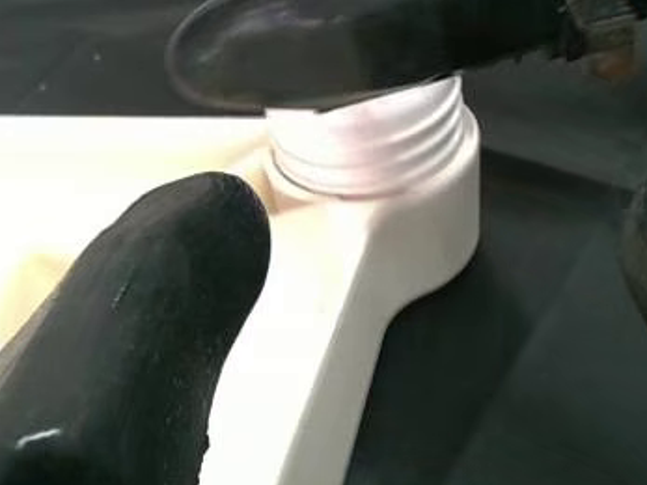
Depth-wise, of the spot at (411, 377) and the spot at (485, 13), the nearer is the spot at (485, 13).
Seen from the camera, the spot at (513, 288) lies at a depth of 22.3cm.
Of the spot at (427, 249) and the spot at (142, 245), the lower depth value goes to the spot at (142, 245).
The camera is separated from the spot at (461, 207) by 20.5cm.
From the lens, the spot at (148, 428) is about 6.7cm away.
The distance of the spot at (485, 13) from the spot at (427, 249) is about 9.5cm.
